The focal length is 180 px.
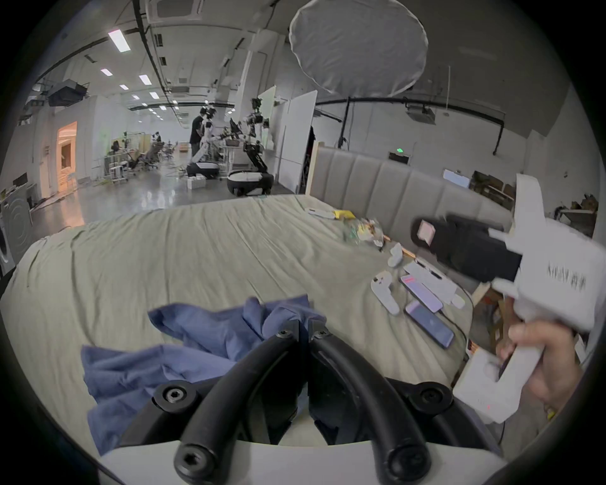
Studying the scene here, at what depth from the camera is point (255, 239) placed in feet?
1.93

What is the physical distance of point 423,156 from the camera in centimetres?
483.0

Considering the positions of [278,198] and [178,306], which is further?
[278,198]

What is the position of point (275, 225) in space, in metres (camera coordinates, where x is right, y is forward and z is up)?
(-0.109, 0.704, 0.068)

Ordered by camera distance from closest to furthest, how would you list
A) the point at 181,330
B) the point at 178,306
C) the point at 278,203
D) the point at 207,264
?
1. the point at 181,330
2. the point at 178,306
3. the point at 207,264
4. the point at 278,203

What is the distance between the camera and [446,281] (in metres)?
0.53

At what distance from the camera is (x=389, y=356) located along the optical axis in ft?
0.92

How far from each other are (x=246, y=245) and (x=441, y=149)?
6733 mm

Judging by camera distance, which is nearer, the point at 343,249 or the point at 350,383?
the point at 350,383

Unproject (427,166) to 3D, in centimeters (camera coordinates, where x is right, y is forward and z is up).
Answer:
(422.0, 482.3, 260.8)

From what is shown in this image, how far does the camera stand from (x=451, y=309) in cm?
41.1

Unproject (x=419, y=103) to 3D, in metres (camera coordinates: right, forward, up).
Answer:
(3.674, 3.704, 4.412)

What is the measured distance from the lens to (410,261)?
63.0cm

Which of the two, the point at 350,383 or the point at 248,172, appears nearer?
the point at 350,383

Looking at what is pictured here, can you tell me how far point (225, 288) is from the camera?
375 millimetres

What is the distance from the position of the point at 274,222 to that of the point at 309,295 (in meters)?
0.40

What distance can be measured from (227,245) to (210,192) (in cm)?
256.7

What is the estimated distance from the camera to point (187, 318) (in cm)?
27.5

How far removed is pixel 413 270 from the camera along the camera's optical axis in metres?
0.56

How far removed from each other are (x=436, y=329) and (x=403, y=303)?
0.12 meters

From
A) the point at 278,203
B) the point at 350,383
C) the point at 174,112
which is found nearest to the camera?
the point at 350,383

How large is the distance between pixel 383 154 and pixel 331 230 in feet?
23.10

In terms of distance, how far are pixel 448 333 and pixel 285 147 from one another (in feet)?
11.46
